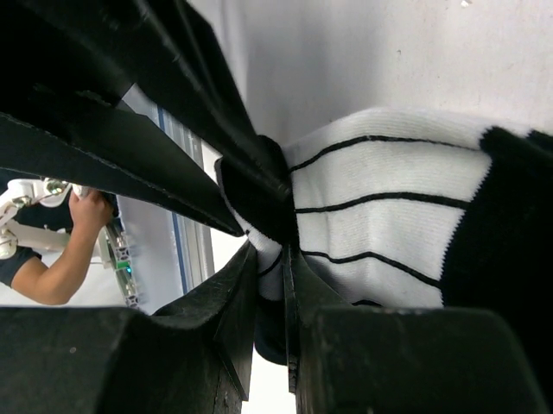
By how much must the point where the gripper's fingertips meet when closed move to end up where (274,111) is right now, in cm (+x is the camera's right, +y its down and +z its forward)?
(0.1, -6.0, 0.2)

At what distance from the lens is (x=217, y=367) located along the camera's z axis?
0.208 ft

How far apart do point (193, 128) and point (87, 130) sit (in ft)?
0.10

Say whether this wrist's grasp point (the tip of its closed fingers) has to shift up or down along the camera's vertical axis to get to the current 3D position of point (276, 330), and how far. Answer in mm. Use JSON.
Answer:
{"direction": "down", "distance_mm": 34}

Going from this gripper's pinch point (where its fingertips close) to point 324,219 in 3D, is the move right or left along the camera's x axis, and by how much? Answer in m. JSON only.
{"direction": "right", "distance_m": 0.019}

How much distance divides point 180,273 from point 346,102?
11.02 inches

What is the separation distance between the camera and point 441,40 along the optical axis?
3.21 inches

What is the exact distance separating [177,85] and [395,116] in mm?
58

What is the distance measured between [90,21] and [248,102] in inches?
3.83

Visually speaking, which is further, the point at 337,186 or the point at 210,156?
the point at 210,156

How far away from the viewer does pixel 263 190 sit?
0.427ft

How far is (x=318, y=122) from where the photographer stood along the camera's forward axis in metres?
0.13

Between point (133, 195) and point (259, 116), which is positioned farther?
point (259, 116)

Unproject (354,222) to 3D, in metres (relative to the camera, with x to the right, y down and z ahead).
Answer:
(0.022, 0.005, 0.104)

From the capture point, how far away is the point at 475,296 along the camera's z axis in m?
0.07

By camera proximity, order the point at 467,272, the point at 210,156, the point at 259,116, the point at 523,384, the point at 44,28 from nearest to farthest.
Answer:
the point at 523,384
the point at 467,272
the point at 44,28
the point at 259,116
the point at 210,156

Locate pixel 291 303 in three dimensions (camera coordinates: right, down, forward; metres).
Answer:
(0.002, 0.024, 0.082)

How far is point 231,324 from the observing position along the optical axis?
74 mm

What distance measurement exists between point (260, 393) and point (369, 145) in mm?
205

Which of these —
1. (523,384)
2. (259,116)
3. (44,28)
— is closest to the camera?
(523,384)

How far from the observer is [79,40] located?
78 millimetres

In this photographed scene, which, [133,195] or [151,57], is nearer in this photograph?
[151,57]

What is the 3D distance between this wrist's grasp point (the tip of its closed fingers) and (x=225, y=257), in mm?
99

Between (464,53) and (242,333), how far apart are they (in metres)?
0.09

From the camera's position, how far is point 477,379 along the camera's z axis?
0.03 meters

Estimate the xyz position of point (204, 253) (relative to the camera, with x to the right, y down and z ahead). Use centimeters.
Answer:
(-6.5, 3.9, 27.7)

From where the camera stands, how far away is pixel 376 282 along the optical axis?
0.10 m
